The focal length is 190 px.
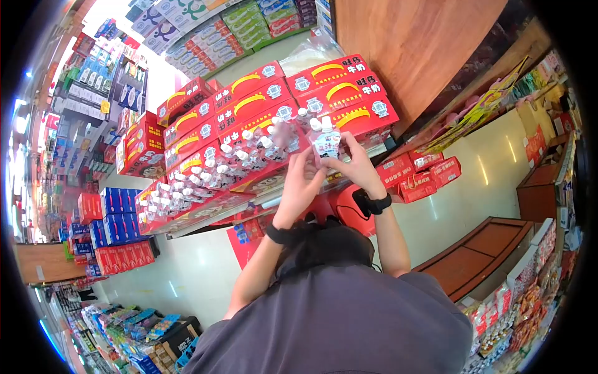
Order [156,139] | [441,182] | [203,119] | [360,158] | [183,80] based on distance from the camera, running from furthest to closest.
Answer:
1. [183,80]
2. [441,182]
3. [156,139]
4. [203,119]
5. [360,158]

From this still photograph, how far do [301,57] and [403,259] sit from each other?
2.726ft

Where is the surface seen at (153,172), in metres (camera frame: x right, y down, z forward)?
(-0.753, -0.056, 0.797)

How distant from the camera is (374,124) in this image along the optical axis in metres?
0.494

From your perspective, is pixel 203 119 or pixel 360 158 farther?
pixel 203 119

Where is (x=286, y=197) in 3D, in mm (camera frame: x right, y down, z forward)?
(-21, 30, 385)

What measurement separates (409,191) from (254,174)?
3.320 feet

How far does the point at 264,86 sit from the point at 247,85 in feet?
0.209

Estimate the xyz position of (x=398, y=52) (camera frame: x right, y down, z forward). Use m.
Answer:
(0.270, -0.345, 0.366)

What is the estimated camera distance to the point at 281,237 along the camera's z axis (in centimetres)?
38.0

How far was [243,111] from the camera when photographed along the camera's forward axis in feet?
1.872

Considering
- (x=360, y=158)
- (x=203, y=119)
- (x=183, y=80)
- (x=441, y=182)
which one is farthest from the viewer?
(x=183, y=80)

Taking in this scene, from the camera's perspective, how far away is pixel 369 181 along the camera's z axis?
38.2cm

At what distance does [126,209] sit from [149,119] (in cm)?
146.5

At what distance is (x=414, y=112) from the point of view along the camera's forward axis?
0.457 metres

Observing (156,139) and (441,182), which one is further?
(441,182)

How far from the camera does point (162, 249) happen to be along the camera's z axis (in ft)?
11.227

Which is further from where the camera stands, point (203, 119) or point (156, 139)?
point (156, 139)

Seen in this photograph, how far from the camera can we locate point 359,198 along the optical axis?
43.9 centimetres

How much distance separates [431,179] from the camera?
1.064m

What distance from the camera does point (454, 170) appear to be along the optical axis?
3.323ft

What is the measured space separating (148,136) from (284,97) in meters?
0.603

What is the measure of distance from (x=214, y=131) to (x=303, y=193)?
1.358 feet
